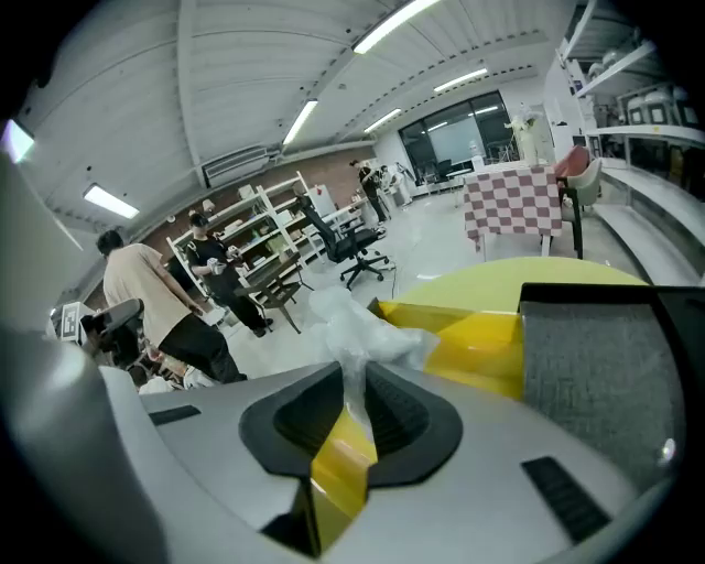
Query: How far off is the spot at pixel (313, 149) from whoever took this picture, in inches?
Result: That's 163.5 in.
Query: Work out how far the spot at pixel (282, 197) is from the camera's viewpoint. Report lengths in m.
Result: 4.038 m.
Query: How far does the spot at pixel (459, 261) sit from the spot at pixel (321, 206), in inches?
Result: Around 144.2 in, point to point.
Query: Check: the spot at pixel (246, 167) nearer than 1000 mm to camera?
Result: No
